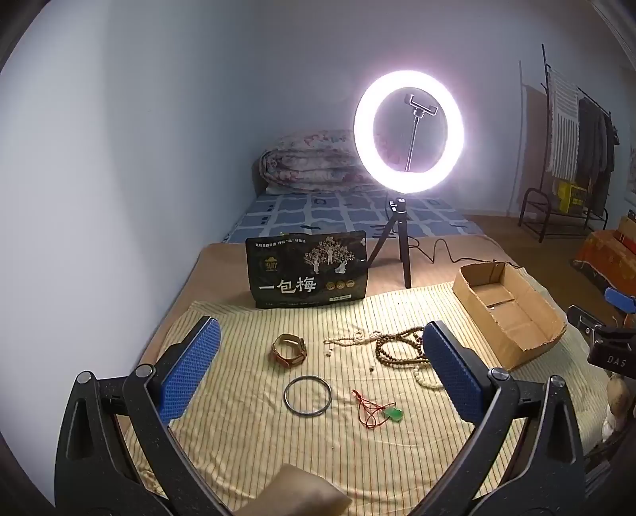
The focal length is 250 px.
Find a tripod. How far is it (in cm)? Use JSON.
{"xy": [398, 208], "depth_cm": 51.6}
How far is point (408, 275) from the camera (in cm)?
54.9
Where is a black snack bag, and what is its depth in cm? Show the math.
Pixel: (292, 271)
Opposite edges: (248, 274), (366, 265)
Size in pixels = √((366 - 248)² + (274 - 265)²) = 118 px
Physical size ≈ 23.2 cm
Distance from the camera = focal length × physical size / size in pixels = 250 × 23.2 / 118 = 49.2 cm
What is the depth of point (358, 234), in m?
0.474
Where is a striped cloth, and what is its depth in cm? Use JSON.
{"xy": [237, 432], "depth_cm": 25.7}
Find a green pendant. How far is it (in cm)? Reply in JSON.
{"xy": [392, 412], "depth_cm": 28.1}
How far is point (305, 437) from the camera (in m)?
0.259
